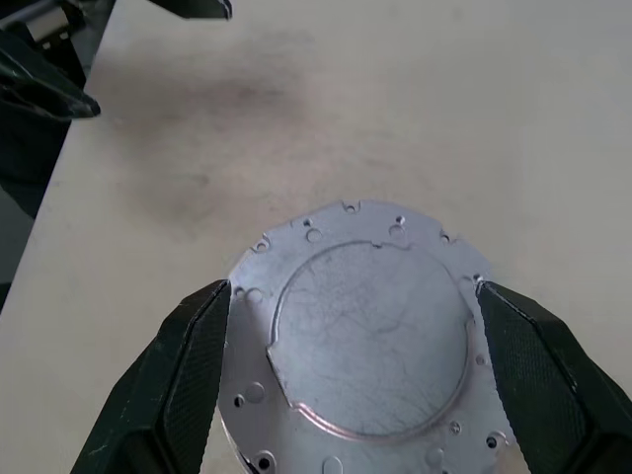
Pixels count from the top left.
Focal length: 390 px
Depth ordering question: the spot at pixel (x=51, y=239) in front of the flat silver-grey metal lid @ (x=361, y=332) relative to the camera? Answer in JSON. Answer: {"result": false}
